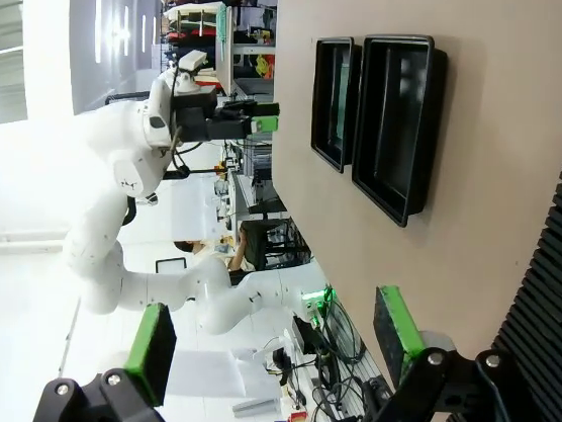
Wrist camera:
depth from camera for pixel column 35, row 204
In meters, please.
3.87 m
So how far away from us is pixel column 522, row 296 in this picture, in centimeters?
21 cm
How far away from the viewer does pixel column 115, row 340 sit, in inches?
123 in
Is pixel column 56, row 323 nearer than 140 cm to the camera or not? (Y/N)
N
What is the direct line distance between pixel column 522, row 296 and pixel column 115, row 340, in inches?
142 in
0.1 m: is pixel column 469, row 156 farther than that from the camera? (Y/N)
Y
